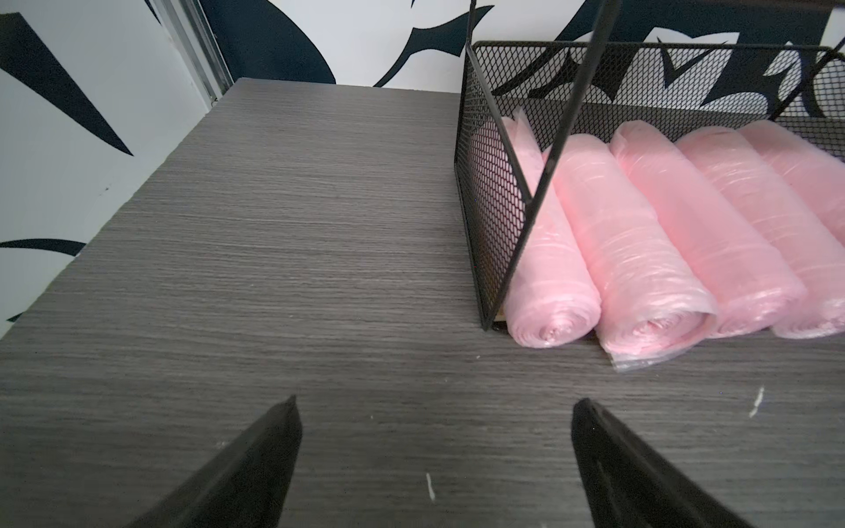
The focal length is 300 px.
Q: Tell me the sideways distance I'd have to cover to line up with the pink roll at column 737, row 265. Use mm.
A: Best guess: 154 millimeters to the right.
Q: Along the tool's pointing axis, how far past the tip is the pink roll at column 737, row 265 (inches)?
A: Estimated 2.6 inches.
